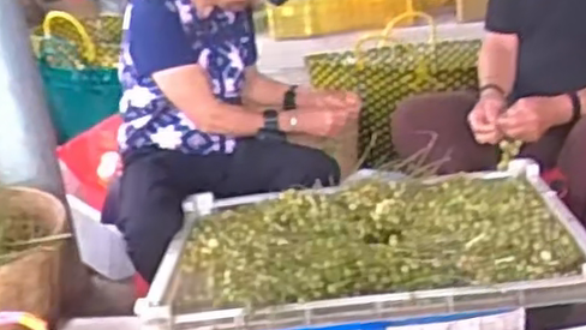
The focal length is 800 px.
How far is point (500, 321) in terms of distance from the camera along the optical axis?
1492 mm

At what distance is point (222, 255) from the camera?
1.739 meters

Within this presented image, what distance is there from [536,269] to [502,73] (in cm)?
82.5

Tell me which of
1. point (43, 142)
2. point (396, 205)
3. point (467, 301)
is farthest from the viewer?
point (43, 142)

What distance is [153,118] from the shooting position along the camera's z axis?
214.9 cm

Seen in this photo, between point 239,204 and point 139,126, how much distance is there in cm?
34.9

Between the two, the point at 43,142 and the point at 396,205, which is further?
the point at 43,142

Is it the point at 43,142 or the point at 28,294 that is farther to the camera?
the point at 43,142

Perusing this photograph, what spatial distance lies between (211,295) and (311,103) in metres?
0.923

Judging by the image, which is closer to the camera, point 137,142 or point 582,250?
point 582,250

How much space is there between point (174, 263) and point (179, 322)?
284 mm

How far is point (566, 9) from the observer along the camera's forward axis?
193.9 centimetres

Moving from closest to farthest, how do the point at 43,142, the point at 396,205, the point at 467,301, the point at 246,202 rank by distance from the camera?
the point at 467,301
the point at 396,205
the point at 246,202
the point at 43,142

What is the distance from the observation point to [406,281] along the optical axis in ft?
4.915

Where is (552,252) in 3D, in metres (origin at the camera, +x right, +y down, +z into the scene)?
(0.494, 0.166, 1.496)

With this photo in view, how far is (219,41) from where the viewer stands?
7.188ft

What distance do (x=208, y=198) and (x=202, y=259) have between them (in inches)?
13.65

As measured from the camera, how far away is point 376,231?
167.7 cm

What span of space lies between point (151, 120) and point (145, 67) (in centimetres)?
13.8

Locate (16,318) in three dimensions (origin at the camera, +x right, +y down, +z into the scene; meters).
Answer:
(-0.443, 0.247, 1.315)

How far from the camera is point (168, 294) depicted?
63.37 inches

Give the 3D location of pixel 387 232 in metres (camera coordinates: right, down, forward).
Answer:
(0.196, 0.140, 1.661)

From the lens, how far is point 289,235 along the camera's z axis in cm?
156.9
